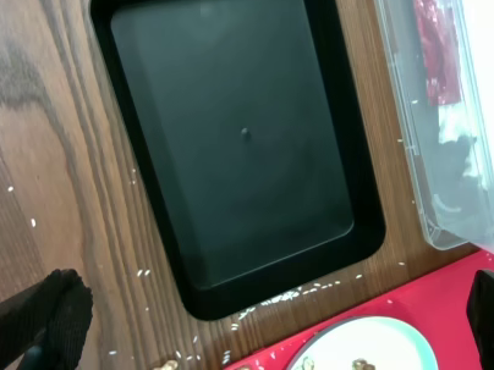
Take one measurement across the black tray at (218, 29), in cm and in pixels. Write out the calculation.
Actual size ≈ 19.6 cm
Edges: (136, 157), (354, 87)
Size in the image = √((354 − 136)² + (157 − 87)²) = 229 px
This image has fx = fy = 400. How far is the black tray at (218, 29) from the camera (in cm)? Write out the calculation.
Depth = focal length × actual size ÷ size in the image = 400 × 19.6 ÷ 229 = 34.2 cm
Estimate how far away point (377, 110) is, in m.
0.394
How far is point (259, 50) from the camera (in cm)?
35.3
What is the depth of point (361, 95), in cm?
38.8
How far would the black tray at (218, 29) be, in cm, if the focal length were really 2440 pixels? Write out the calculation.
Depth = focal length × actual size ÷ size in the image = 2440 × 19.6 ÷ 229 = 208.8 cm
